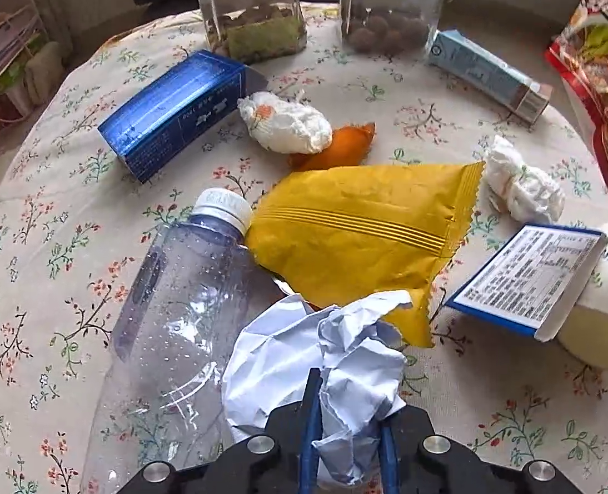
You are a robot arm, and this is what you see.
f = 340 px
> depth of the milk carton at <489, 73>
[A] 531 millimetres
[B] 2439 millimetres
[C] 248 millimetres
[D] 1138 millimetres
[C] 248 millimetres
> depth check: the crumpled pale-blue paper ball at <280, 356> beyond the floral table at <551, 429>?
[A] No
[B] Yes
[A] No
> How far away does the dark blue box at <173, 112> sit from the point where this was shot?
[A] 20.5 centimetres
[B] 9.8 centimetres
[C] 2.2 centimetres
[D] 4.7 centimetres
[A] 20.5 centimetres
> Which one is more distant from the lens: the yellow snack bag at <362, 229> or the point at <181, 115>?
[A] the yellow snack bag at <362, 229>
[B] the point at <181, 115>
[B] the point at <181, 115>
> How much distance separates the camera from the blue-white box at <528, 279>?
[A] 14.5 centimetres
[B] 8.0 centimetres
[A] 14.5 centimetres
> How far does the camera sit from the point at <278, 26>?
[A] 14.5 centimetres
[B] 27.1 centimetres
[B] 27.1 centimetres
